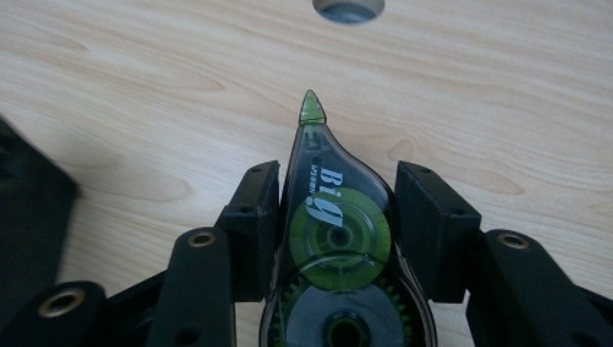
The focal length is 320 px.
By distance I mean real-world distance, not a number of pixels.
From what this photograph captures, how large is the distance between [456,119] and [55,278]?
199 mm

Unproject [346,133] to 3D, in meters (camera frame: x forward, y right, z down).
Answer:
(0.163, 0.021, -0.020)

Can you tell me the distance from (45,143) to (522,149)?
0.245 m

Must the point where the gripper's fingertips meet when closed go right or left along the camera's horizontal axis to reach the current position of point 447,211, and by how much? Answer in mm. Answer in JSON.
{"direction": "right", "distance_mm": 23}

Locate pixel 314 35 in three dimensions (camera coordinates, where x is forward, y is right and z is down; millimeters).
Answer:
(200, 5, -88)

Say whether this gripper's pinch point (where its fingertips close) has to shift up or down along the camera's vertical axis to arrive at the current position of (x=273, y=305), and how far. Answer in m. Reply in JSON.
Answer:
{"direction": "down", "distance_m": 0.025}

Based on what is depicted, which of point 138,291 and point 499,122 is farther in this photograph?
point 499,122

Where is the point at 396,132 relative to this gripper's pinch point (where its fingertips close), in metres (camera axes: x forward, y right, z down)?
(0.051, 0.039, -0.028)

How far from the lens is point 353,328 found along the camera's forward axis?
0.071 m

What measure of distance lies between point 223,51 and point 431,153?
137 mm

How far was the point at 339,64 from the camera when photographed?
0.188 m

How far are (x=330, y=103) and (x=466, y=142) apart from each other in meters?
0.073

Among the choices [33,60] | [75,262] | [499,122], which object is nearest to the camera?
[75,262]

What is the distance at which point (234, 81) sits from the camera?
0.182 metres

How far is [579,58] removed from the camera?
7.38 inches

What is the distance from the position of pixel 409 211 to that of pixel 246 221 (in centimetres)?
4.6

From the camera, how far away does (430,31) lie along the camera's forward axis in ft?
0.658

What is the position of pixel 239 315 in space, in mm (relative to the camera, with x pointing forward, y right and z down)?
(113, -24, 52)

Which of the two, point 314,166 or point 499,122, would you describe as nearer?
point 314,166

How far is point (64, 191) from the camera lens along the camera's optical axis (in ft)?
0.461

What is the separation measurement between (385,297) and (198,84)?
15.7 cm

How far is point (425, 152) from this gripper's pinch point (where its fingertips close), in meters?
0.070

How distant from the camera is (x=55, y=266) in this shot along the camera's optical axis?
12.8 centimetres

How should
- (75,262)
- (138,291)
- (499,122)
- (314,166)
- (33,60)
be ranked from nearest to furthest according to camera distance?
(138,291) → (314,166) → (75,262) → (499,122) → (33,60)

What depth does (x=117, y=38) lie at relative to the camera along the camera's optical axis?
201 mm

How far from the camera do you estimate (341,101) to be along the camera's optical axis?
174mm

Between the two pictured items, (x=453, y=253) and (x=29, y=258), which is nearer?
(x=453, y=253)
